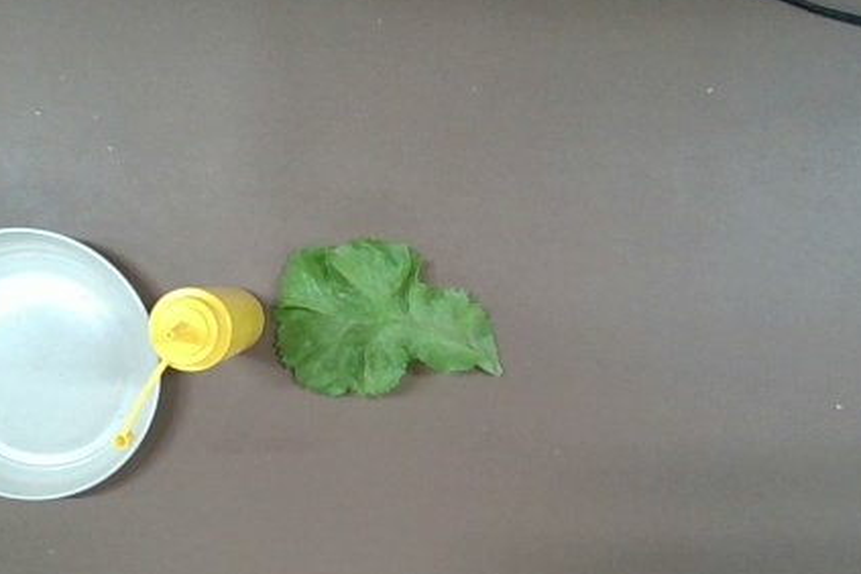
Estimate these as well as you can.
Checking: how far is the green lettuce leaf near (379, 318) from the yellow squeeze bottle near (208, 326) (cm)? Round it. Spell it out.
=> sixteen centimetres
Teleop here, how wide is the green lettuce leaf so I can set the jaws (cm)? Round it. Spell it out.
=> fourteen centimetres
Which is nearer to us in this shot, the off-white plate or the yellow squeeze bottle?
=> the yellow squeeze bottle
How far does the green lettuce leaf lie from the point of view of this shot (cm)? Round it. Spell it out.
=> fifty-six centimetres
